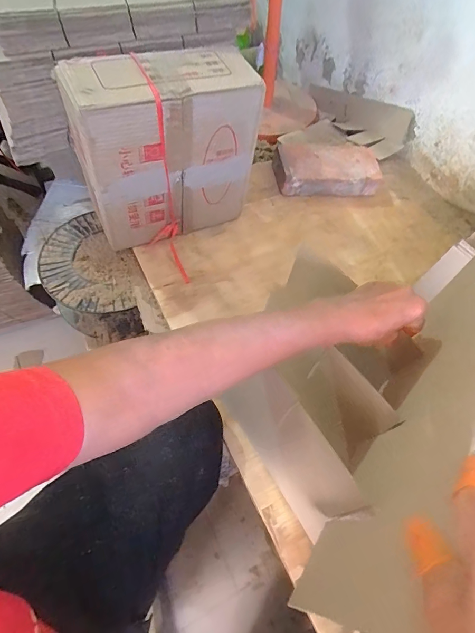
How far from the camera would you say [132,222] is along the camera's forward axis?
634 millimetres

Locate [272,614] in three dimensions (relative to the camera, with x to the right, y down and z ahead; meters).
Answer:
(0.070, 0.593, 0.710)

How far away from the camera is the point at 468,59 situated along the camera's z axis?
720mm

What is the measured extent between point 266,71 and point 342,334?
0.960 meters

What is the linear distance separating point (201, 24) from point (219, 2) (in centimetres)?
3.9

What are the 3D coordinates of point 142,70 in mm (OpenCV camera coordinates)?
(-133, -344, 499)

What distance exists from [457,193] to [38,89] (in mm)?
866

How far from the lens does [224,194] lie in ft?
2.220

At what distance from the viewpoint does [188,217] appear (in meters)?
0.679

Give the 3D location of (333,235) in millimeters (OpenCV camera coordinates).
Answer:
(208, -177, 774)

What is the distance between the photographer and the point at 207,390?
30.9 cm

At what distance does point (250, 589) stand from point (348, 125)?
1148 millimetres

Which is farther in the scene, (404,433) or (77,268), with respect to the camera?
(77,268)

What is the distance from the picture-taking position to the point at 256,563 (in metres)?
0.722

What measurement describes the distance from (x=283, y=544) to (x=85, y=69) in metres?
0.701

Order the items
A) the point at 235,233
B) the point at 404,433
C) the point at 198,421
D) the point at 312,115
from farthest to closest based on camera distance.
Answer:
the point at 312,115 → the point at 235,233 → the point at 198,421 → the point at 404,433

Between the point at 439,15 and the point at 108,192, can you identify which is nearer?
the point at 108,192

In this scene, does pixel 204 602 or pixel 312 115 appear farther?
pixel 312 115

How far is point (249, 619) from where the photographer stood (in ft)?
2.233

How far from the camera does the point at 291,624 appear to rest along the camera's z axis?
697mm

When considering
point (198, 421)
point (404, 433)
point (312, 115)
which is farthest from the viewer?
point (312, 115)

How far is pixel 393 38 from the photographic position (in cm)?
81.8

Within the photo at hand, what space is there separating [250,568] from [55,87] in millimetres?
915
